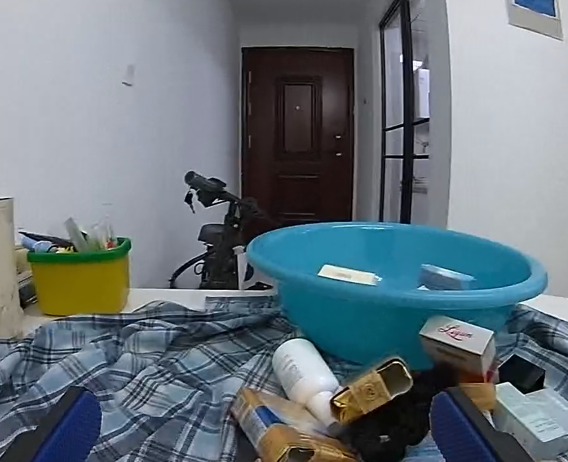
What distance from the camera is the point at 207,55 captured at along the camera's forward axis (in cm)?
251.4

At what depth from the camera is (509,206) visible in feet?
5.15

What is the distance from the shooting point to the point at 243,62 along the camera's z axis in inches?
159.28

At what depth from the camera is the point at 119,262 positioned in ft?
1.57

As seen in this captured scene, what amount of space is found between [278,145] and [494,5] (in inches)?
116.53

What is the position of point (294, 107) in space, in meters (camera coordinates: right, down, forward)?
(0.117, -1.319, 4.112)

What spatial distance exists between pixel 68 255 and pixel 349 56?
13.592ft

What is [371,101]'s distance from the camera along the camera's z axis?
11.301ft

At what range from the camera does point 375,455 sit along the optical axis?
0.628ft

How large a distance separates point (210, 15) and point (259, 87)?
1549 mm

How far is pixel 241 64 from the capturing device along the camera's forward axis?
4.05m

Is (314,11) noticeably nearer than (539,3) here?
No

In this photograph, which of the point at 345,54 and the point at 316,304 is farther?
the point at 345,54

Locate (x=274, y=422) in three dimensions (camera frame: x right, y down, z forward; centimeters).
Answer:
(-0.4, 10.8, 20.7)

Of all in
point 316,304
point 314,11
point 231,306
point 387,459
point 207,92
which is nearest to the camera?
point 387,459

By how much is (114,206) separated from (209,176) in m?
1.52

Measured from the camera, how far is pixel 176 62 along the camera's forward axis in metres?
1.86
